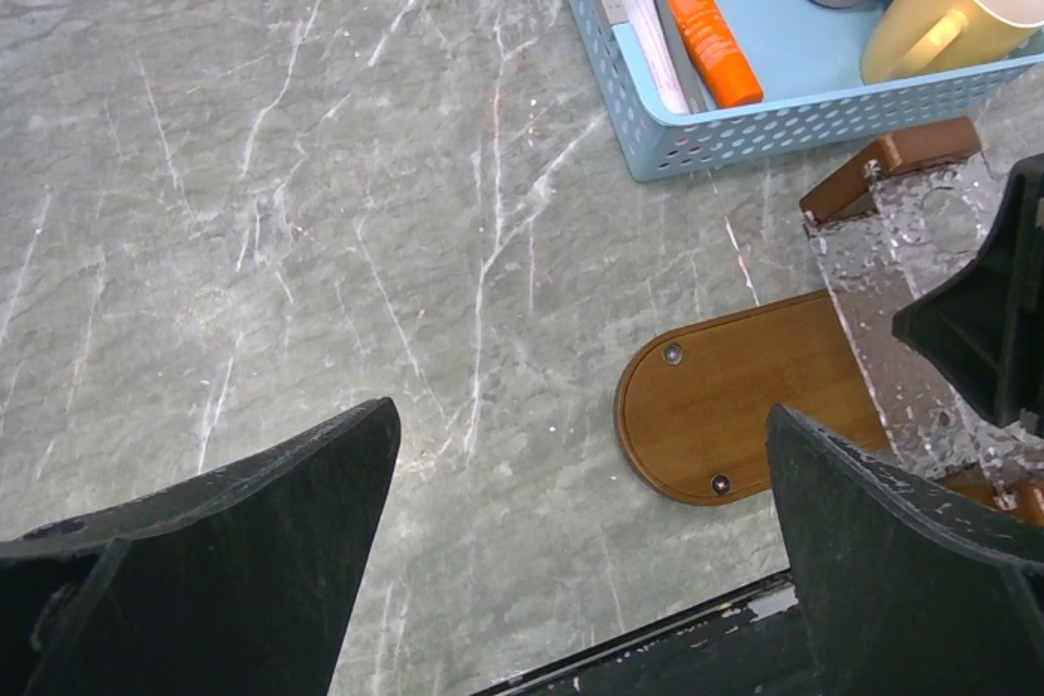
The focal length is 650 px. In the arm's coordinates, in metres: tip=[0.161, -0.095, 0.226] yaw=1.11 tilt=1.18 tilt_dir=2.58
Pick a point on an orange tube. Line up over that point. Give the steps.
Orange tube: pixel (710, 41)
Where the gripper would land: (502, 481)
Error right in the picture ~ 0.116 m
Error up in the picture ~ 0.283 m
Picture right, in the arm's axes = (cos(yaw), sin(yaw)) = (cos(1.11), sin(1.11)) = (0.445, 0.896)
Picture up, in the arm's axes = (-sin(yaw), cos(yaw)) = (-0.896, 0.445)
Move = error right * picture right + error up * picture up = 0.116 * (0.445, 0.896) + 0.283 * (-0.896, 0.445) = (-0.202, 0.230) m
Target = tip + move = (0.161, -0.095) + (-0.202, 0.230) = (-0.041, 0.135) m
Length of the move = sqrt((-0.202)**2 + 0.230**2) = 0.306 m
Lined up already (within 0.02 m)? 0.306 >= 0.02, so no
